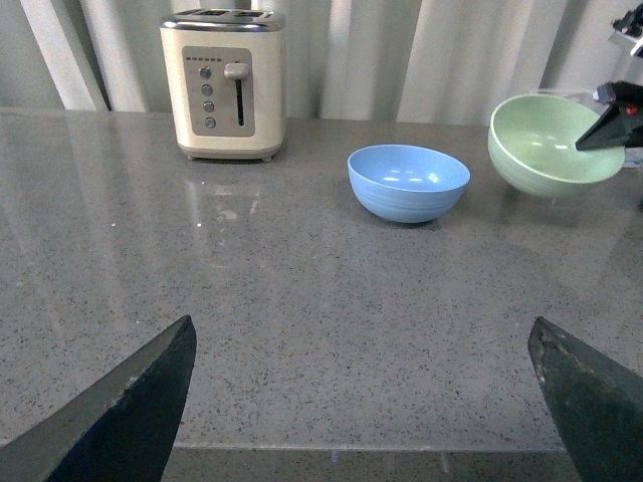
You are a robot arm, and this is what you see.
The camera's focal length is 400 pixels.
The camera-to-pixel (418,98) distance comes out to 757 mm.
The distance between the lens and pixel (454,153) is 662 mm.
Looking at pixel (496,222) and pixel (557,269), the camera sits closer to pixel (557,269).
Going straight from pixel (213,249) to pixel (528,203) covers 389 mm.
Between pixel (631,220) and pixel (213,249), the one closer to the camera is pixel (213,249).
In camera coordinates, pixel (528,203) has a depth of 504 mm.
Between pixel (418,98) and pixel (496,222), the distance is 391 mm.
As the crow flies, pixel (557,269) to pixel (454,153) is 327 mm.
